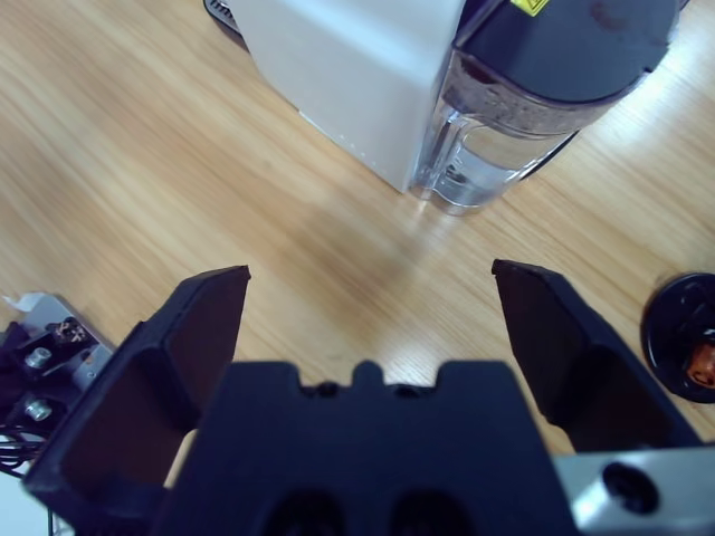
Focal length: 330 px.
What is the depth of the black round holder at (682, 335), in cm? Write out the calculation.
Actual size ~ 10.0 cm
Edge pixels: (677, 276), (677, 394)
Size in pixels = 394 - 276 = 118 px
Depth = focal length * actual size / size in pixels = 330 * 10.0 / 118 = 28.0 cm
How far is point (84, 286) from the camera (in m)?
0.30
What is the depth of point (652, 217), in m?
0.29
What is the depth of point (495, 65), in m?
0.13
